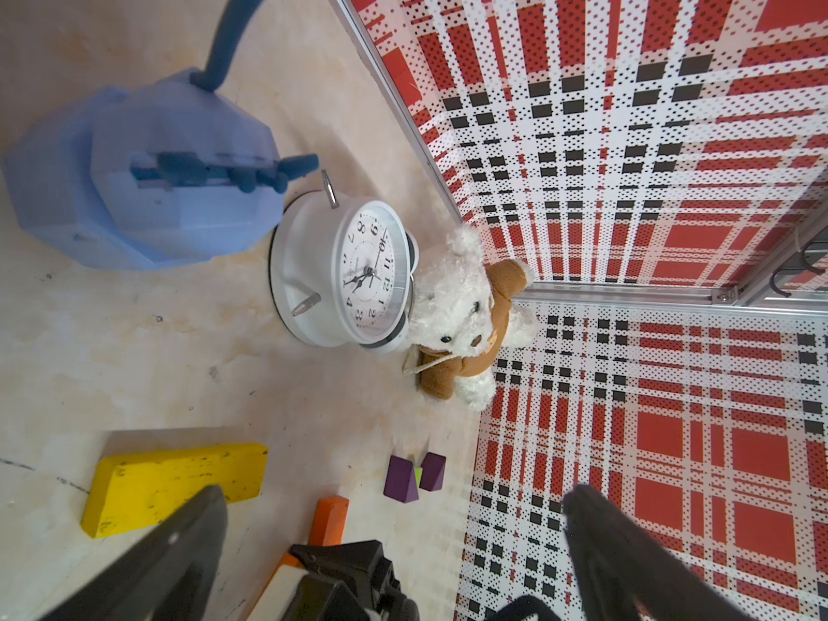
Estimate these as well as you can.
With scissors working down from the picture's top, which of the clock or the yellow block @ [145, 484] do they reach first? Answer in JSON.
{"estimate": "the clock"}

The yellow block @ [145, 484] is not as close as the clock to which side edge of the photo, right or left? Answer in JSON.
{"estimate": "right"}

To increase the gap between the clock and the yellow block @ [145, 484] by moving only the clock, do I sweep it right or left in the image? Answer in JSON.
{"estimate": "right"}

